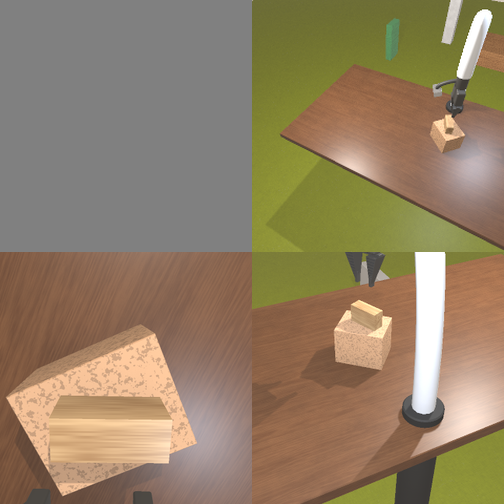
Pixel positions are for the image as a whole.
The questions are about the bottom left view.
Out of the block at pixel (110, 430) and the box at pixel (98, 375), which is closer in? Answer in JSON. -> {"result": "block"}
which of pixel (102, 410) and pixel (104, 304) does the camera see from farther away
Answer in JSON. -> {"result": "pixel (104, 304)"}
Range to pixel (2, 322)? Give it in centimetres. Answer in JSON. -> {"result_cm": 27.7}
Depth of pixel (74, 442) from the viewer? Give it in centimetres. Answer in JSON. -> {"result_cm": 16.7}
